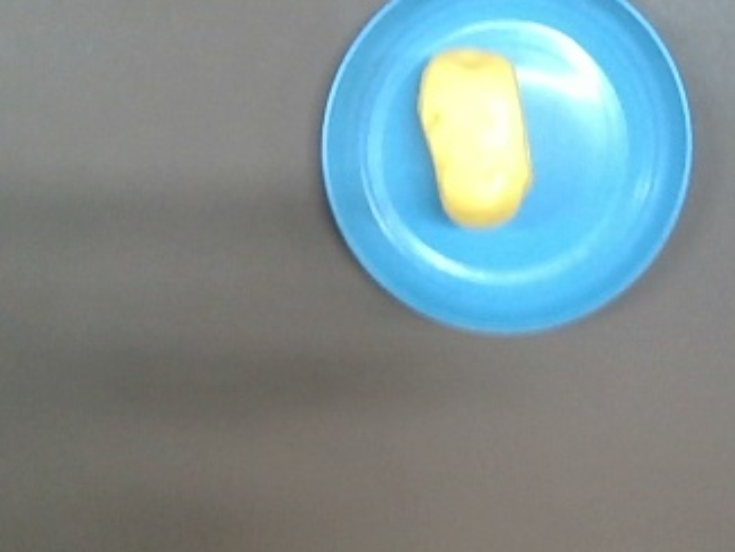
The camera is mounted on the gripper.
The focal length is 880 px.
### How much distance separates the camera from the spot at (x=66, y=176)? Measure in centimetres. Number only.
51.7

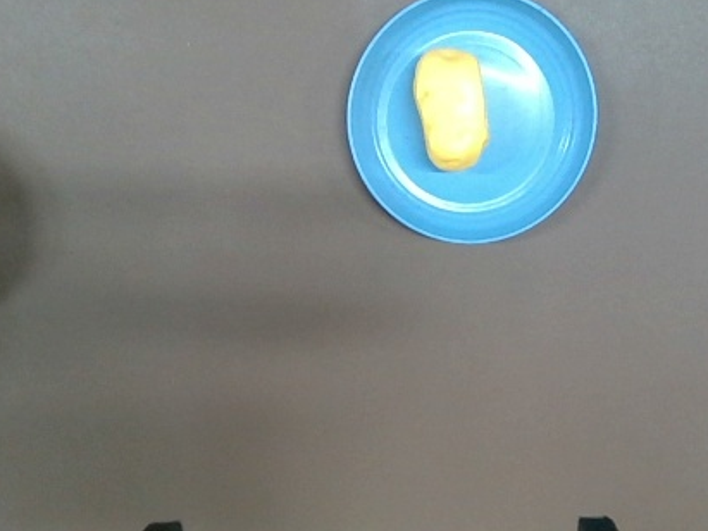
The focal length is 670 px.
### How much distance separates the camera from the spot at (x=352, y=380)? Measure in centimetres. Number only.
60.7

